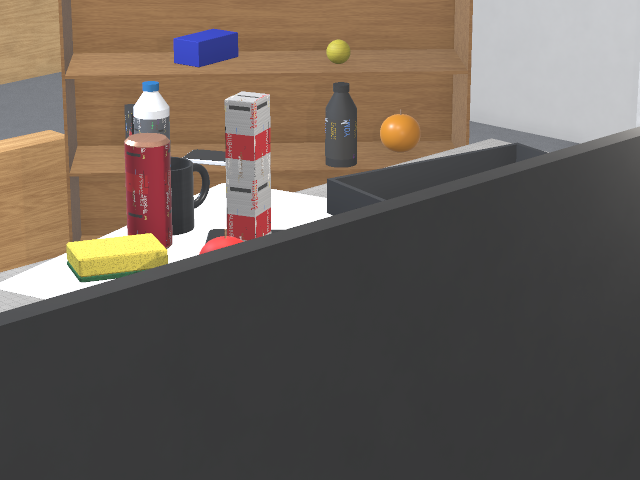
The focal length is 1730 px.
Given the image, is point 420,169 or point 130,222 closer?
point 130,222

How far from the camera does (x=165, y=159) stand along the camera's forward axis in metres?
2.01

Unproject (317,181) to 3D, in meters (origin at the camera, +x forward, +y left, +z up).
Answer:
(3.331, 0.005, 0.113)

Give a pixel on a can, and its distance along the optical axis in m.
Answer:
(149, 186), 2.007 m

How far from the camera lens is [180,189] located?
2.08 m

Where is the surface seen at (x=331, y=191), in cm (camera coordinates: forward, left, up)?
(216.9, -1.4, 6.1)

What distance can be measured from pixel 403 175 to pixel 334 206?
0.12 meters

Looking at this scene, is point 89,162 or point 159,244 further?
point 89,162

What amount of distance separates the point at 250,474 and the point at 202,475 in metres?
0.05

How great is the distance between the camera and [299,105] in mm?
3282

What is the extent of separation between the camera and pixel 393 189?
222.9 centimetres

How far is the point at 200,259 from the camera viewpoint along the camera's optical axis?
120.2 cm

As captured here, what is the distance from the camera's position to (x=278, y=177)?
332.4cm

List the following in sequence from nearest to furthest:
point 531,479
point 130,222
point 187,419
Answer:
point 187,419
point 531,479
point 130,222

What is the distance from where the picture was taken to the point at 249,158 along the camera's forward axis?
76.28 inches

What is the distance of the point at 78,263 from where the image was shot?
1.93 m

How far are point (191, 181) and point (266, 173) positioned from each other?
0.528ft

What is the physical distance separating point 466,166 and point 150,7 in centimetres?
110.1
